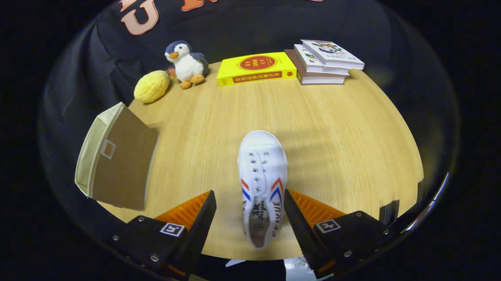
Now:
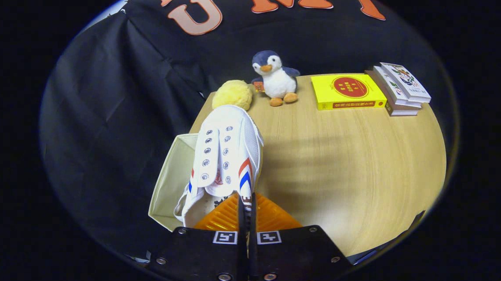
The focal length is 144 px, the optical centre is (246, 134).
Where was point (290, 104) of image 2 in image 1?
[198, 85]
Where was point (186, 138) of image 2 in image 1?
[102, 117]
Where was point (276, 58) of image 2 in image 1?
[184, 45]
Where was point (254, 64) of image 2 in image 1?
[165, 53]
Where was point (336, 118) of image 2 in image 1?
[235, 92]
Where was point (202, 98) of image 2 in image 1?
hidden
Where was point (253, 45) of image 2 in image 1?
[179, 39]
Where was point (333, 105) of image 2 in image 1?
[233, 80]
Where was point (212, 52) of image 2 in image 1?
[148, 48]
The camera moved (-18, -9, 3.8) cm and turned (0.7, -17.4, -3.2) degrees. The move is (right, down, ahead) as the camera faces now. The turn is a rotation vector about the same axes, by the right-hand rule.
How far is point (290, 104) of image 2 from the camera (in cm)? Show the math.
In image 1: (198, 85)
Lens distortion: too large to triangulate
Estimated depth ≈ 50.4 cm
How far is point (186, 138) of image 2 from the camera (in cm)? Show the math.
In image 1: (102, 117)
Lens distortion: too large to triangulate
Estimated depth ≈ 36.0 cm
